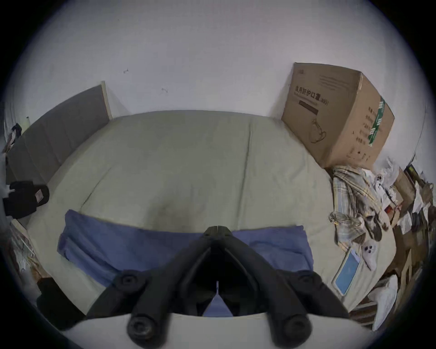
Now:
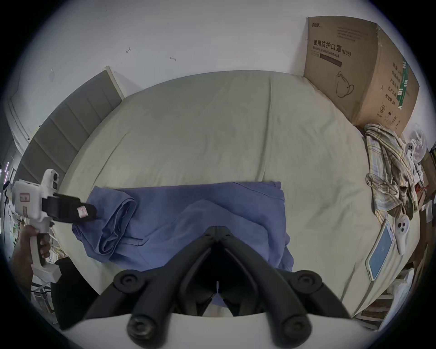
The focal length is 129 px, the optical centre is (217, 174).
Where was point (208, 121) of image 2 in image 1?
[193, 167]
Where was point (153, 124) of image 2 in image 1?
[141, 160]
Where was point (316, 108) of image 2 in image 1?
[289, 156]
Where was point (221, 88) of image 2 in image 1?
[206, 132]
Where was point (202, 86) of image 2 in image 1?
[189, 126]
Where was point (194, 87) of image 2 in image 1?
[181, 125]
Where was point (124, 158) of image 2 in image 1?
[112, 190]
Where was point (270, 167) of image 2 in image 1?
[245, 215]
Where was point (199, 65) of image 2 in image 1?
[188, 101]
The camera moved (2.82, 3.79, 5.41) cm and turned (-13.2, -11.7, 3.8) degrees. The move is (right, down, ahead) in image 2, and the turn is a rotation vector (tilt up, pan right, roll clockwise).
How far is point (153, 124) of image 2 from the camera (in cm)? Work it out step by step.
In image 1: (141, 160)
Lens distortion: too large to triangulate
Estimated depth ≈ 39.8 cm
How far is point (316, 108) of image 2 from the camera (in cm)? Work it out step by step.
In image 1: (289, 156)
Lens distortion: too large to triangulate
Estimated depth ≈ 34.9 cm
